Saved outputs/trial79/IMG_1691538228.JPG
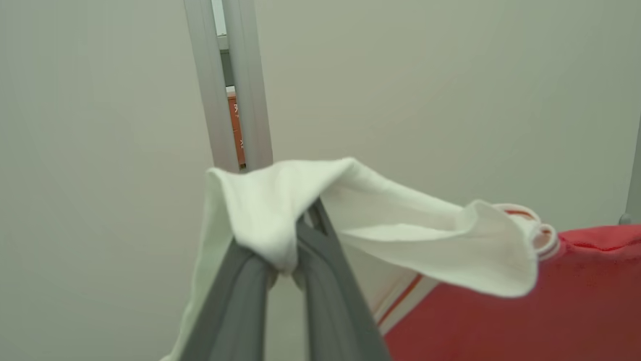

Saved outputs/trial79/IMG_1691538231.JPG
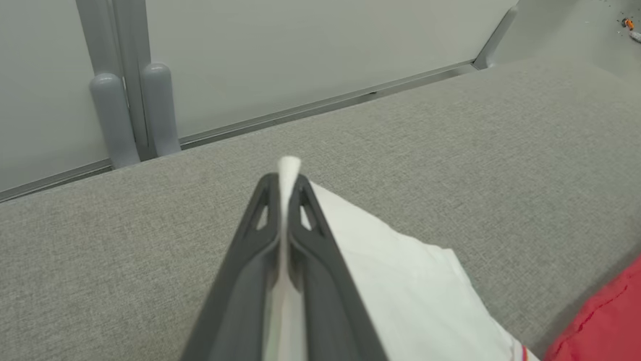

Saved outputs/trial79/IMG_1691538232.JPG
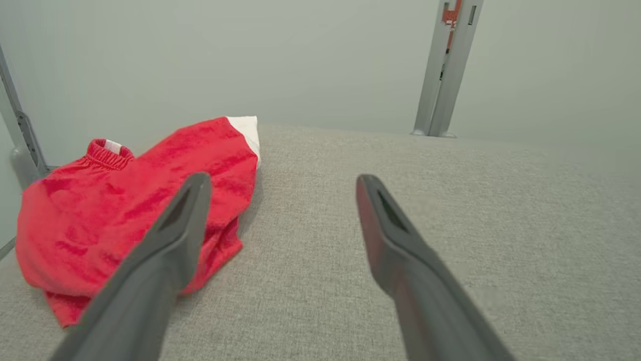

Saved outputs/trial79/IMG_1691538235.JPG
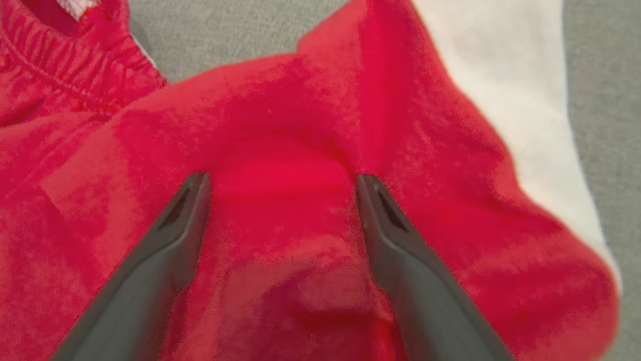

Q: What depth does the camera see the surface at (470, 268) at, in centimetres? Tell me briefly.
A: Around 8.5 centimeters.
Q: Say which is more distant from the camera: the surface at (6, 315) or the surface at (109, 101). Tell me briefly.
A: The surface at (109, 101), it's more distant.
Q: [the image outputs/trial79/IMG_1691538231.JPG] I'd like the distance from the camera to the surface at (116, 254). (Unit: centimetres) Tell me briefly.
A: The depth is 16.8 centimeters.
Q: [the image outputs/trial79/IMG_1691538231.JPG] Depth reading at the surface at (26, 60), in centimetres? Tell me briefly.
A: 34.5 centimeters or so.
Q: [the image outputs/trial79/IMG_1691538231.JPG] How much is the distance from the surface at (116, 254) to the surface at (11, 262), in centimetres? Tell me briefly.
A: ~5.0 centimeters
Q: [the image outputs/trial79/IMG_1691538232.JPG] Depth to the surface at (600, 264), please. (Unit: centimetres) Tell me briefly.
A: 29.0 centimeters, roughly.
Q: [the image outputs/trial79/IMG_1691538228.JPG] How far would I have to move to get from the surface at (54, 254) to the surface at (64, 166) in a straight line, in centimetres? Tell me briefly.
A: Straight line: 10.6 centimeters.
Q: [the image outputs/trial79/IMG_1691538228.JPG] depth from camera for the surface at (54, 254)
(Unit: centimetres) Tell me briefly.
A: Estimated at 36.9 centimeters.
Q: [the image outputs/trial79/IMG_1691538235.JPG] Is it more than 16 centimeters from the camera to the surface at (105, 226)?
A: No
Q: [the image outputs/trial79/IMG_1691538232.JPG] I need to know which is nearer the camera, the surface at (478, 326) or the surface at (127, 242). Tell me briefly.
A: The surface at (478, 326) is closest.
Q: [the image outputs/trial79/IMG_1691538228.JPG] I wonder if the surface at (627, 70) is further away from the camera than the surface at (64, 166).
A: Yes
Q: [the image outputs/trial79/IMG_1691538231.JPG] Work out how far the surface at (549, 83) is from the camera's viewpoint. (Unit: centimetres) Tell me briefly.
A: The surface at (549, 83) sits about 43.4 centimeters away.
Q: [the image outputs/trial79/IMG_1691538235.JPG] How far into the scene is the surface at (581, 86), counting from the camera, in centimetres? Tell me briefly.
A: It's roughly 14.6 centimeters from the lens.
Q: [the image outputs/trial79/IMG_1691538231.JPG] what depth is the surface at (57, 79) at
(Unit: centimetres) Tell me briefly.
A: That's 38.3 centimeters.
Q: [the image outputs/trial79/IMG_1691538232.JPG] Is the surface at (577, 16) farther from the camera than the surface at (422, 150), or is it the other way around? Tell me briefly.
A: I think the surface at (577, 16).
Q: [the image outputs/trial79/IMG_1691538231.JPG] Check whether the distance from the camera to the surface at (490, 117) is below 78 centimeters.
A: Yes
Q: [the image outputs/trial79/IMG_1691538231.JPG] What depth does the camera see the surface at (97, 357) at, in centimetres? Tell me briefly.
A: The depth is 13.7 centimeters.
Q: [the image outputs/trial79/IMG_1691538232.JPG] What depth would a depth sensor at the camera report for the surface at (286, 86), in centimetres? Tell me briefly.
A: It's about 77.0 centimeters away.
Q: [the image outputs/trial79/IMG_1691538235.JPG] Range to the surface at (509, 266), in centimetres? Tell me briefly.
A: Close to 8.1 centimeters.
